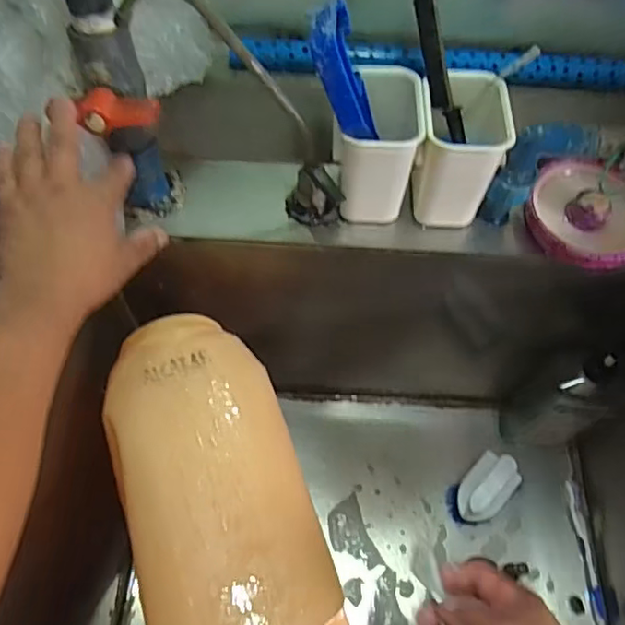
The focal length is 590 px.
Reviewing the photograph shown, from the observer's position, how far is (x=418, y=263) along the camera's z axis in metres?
0.879

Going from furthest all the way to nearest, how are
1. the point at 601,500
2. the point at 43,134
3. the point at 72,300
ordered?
the point at 601,500 → the point at 43,134 → the point at 72,300

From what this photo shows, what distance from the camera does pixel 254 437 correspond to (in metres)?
0.536

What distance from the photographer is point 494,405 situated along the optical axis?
0.860 metres

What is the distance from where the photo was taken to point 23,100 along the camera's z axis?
0.467 metres

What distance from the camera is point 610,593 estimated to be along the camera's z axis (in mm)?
742

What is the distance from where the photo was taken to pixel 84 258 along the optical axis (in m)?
0.404

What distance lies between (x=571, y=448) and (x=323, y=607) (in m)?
0.510

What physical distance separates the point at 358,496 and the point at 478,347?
0.286 m

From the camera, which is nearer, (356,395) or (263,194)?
(263,194)

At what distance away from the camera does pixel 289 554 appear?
48.4cm

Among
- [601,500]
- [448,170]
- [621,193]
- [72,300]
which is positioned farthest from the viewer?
[601,500]

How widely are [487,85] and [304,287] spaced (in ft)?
1.411

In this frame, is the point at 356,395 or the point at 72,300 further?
the point at 356,395

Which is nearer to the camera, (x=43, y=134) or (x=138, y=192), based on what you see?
(x=43, y=134)

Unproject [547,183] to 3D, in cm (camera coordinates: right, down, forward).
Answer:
(22.7, -12.5, 57.1)

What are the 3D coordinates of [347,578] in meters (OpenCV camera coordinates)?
(0.045, 0.338, 0.749)

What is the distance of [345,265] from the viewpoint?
87.6 cm

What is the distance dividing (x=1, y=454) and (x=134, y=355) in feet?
0.865

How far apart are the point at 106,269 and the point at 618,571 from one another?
2.479ft

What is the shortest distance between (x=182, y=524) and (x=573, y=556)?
555mm

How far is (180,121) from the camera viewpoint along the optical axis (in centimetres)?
59.3

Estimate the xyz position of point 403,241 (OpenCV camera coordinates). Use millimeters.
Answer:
(90, -70, 584)
